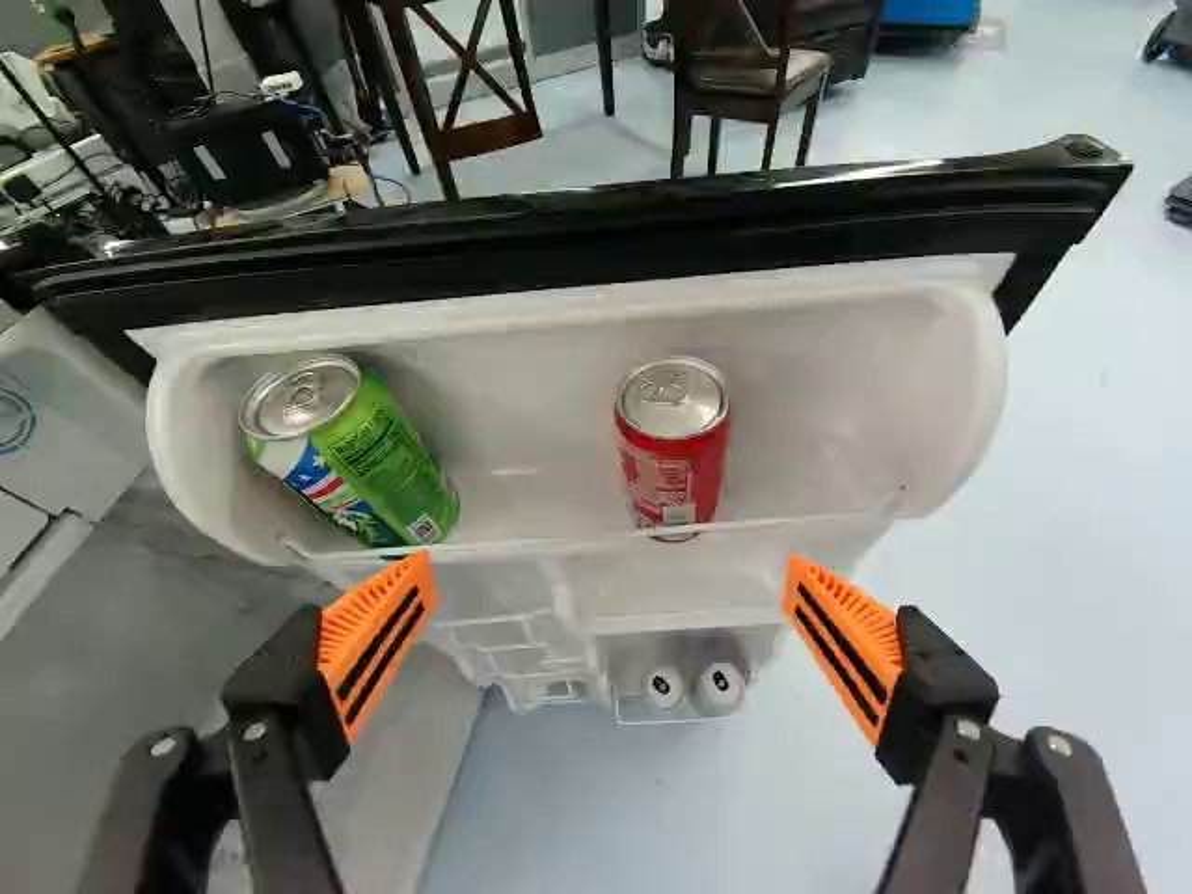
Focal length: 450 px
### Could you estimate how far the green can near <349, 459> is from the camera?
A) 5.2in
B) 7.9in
B

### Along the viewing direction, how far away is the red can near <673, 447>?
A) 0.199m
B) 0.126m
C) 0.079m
A

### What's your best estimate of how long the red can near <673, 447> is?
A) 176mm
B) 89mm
B

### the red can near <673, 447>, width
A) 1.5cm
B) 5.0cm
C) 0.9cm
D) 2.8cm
B

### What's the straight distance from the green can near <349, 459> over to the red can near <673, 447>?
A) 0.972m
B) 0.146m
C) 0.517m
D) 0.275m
B

